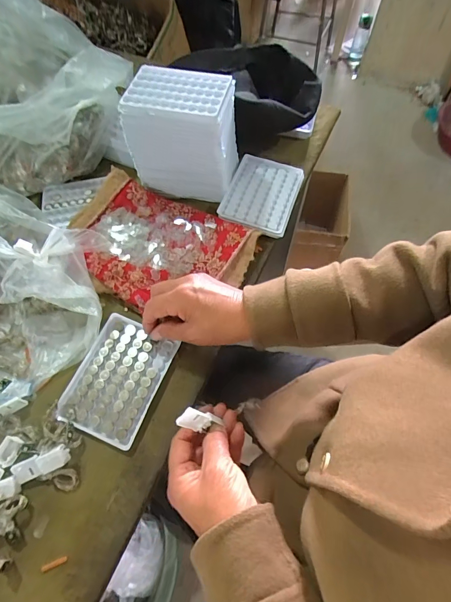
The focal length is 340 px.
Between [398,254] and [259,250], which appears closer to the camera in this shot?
[398,254]

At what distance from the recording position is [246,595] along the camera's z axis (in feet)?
0.757

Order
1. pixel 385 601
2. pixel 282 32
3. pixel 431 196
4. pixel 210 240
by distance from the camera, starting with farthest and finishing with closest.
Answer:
pixel 282 32 → pixel 431 196 → pixel 210 240 → pixel 385 601

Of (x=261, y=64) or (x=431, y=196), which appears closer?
(x=261, y=64)

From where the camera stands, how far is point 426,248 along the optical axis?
34.1cm

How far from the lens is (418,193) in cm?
147.4

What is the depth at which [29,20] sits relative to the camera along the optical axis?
55.9 cm

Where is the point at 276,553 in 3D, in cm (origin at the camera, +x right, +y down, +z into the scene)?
(3.7, 18.3, 25.3)

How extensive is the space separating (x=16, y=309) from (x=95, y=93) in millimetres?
314

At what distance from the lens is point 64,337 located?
1.337ft

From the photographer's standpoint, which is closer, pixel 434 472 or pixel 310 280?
pixel 434 472

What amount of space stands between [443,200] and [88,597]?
174.8 centimetres

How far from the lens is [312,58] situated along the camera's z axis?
6.609 ft

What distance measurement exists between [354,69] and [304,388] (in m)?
2.003

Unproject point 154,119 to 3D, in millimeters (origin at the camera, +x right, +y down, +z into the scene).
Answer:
(-83, -213, 402)

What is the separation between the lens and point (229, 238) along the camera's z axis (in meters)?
0.452

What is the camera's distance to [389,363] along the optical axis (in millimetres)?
270

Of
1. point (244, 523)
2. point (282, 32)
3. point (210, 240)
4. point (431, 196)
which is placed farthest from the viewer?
point (282, 32)

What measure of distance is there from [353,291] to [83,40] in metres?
0.643

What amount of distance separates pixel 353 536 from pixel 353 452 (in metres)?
0.049

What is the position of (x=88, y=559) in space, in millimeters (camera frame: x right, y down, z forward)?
(-124, 233, 314)

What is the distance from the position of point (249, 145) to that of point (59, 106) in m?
0.293

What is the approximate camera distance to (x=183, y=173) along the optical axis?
46.6cm
